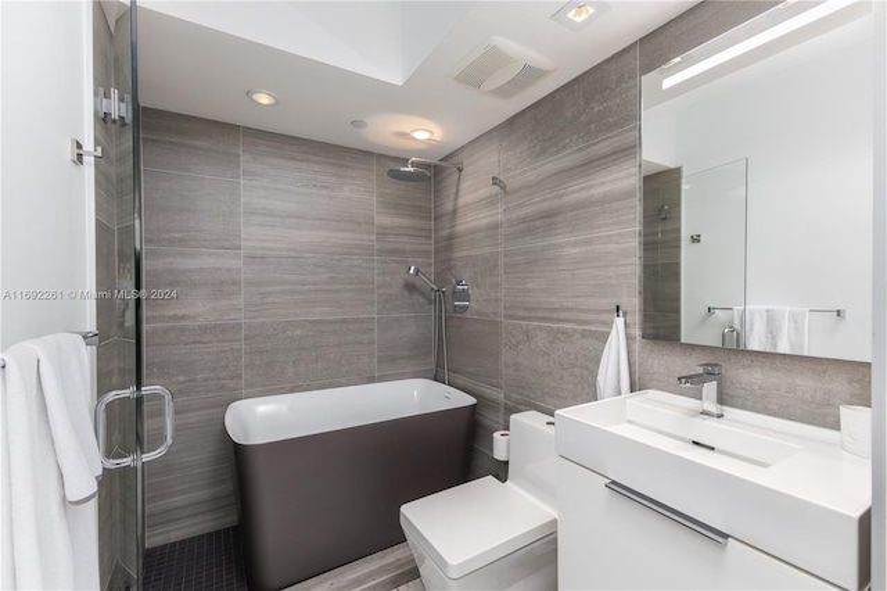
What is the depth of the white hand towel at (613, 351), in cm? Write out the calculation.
Edge pixels: (615, 317), (615, 396)
True size ≈ 34.1 cm
Size in pixels = 396 − 317 = 79 px
Focal length ≈ 380 px
Distance from the camera = focal length × true size ÷ size in pixels = 380 × 34.1 ÷ 79 = 164.0 cm
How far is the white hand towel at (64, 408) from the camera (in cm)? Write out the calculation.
Edge pixels: (53, 334), (93, 496)
True size ≈ 35.5 cm
Size in pixels = √((93 − 53)² + (496 − 334)²) = 167 px
Distance from the camera = focal length × true size ÷ size in pixels = 380 × 35.5 ÷ 167 = 80.8 cm
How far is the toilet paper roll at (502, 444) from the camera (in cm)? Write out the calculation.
Edge pixels: (501, 430), (501, 461)
True size ≈ 16.9 cm
Size in pixels = 461 − 430 = 31 px
Distance from the camera = focal length × true size ÷ size in pixels = 380 × 16.9 ÷ 31 = 207.2 cm
